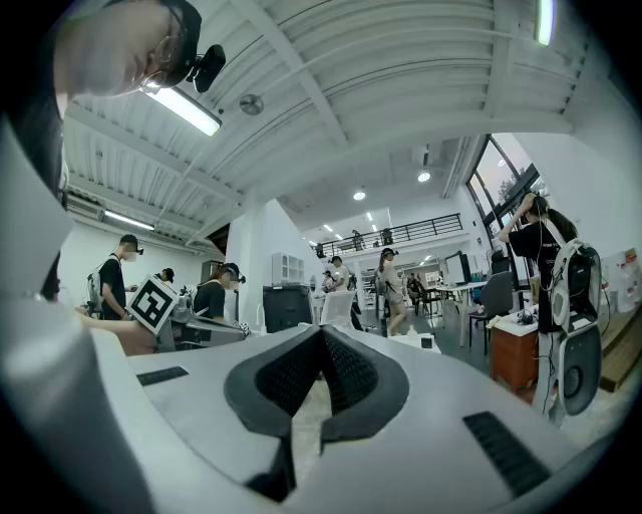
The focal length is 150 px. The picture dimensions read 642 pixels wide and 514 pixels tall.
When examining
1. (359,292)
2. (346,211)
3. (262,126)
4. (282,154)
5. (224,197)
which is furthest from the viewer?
(346,211)

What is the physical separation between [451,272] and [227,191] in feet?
12.365

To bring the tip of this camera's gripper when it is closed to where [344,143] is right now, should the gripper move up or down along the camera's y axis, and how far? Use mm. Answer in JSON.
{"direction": "up", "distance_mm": 1302}

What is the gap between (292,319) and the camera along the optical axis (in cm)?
181.8

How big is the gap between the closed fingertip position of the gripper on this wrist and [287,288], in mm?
1939

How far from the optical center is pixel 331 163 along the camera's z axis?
1.683 m

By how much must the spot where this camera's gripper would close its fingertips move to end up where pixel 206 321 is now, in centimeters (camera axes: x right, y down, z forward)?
(-21.6, 8.0, 12.9)

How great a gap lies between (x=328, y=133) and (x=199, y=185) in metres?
1.972

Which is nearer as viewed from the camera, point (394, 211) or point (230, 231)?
point (230, 231)

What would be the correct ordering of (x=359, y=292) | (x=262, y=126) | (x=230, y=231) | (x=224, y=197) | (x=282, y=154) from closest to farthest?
(x=262, y=126), (x=282, y=154), (x=224, y=197), (x=230, y=231), (x=359, y=292)

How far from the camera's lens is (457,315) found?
259.6 centimetres

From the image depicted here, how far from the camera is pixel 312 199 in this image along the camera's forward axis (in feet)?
23.999

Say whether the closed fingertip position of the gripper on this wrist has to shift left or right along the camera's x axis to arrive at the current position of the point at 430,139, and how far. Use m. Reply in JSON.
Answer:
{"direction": "right", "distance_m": 1.234}

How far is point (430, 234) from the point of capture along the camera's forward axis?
230.57 inches

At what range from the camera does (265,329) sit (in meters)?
1.410

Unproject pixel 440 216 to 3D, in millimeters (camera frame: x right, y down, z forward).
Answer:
(5425, -1646, 5821)

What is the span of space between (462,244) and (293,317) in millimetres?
7347

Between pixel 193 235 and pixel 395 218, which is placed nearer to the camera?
pixel 193 235

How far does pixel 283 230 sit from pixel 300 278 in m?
1.421

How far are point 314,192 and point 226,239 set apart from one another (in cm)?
467.9

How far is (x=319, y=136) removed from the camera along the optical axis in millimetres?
1531

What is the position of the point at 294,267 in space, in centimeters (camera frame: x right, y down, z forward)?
(-72.0, 39.5, 390.2)

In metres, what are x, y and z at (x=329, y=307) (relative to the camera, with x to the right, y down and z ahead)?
(0.074, 0.547, 1.448)

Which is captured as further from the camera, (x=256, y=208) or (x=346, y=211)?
(x=346, y=211)

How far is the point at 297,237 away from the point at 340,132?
141.96 inches

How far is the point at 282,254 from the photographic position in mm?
3538

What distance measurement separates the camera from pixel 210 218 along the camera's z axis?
285.9 cm
